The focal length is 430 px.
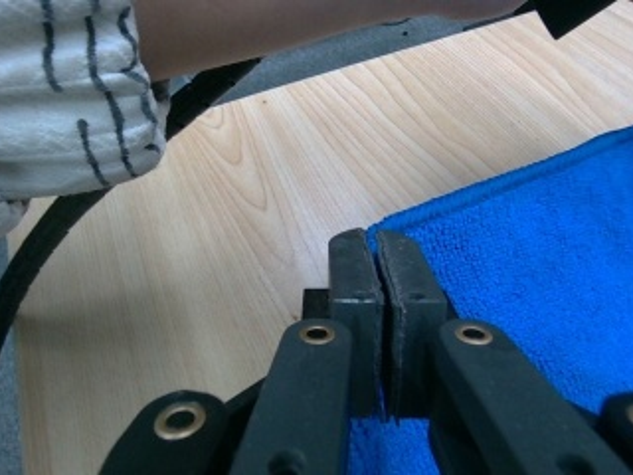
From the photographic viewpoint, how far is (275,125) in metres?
0.28

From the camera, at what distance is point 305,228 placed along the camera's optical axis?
227 mm

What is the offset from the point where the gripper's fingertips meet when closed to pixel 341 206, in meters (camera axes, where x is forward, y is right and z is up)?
(0.123, 0.001, 0.023)

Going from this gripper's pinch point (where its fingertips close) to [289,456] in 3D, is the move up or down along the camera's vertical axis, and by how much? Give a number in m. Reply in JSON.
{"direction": "down", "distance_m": 0.018}

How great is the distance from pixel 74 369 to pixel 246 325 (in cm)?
7.5

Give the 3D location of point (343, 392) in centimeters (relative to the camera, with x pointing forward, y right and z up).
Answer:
(5.7, 0.4, -2.0)

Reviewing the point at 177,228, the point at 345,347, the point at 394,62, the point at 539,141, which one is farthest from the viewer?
the point at 394,62

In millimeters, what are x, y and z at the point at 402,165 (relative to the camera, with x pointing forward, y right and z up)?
(252, 51, 43)

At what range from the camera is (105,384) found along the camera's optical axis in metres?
0.18

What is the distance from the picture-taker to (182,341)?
0.19 meters

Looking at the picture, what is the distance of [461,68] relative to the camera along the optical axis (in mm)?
308

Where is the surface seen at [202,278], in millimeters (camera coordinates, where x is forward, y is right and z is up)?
(212, -55, -20)

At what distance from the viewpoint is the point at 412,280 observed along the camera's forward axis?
0.08 metres

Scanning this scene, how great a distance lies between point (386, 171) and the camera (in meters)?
0.25

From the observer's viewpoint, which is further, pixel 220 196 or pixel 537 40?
pixel 537 40

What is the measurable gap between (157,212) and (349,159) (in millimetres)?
113

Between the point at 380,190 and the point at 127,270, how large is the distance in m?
0.14

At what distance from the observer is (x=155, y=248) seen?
0.22 meters

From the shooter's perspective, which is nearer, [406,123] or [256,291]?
[256,291]

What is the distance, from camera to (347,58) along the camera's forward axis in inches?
59.75

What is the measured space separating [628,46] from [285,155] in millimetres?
279

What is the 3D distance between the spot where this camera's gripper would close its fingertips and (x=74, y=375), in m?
0.15

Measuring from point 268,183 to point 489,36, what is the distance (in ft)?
0.73

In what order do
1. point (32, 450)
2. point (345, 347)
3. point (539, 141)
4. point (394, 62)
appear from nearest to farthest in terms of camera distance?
point (345, 347) < point (32, 450) < point (539, 141) < point (394, 62)

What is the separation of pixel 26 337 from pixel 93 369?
0.04 meters

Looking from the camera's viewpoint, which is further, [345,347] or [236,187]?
[236,187]

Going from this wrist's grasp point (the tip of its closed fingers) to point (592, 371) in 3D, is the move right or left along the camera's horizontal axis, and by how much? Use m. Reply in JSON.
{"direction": "right", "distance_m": 0.097}
